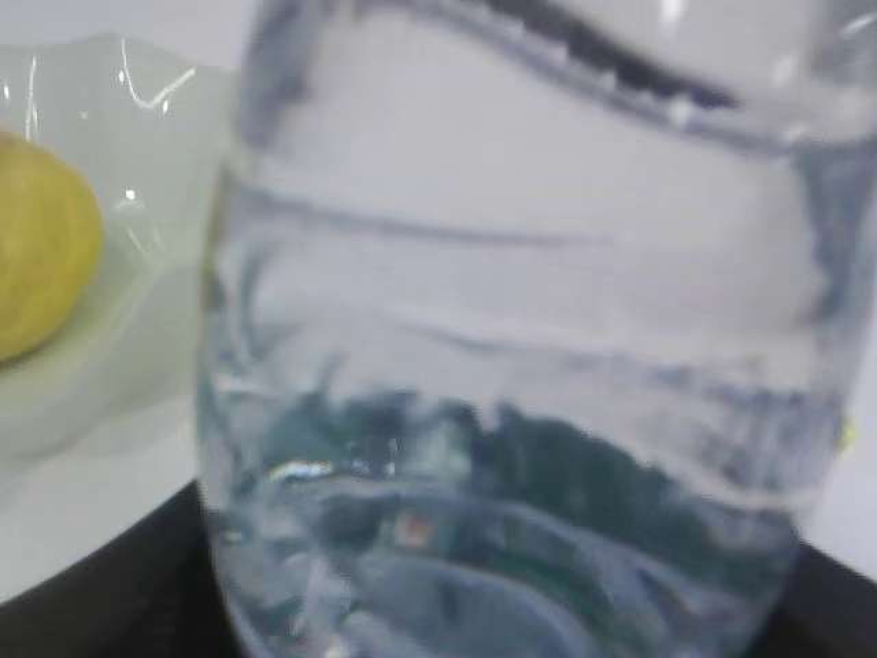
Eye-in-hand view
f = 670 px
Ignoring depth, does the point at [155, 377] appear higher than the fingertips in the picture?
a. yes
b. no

a. yes

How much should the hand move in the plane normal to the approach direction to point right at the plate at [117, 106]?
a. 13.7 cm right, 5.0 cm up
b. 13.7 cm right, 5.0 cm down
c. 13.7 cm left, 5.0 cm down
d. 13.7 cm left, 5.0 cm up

d. 13.7 cm left, 5.0 cm up

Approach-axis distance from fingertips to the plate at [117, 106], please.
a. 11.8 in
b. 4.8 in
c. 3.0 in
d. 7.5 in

d. 7.5 in

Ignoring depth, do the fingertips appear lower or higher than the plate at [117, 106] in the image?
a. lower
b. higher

a. lower

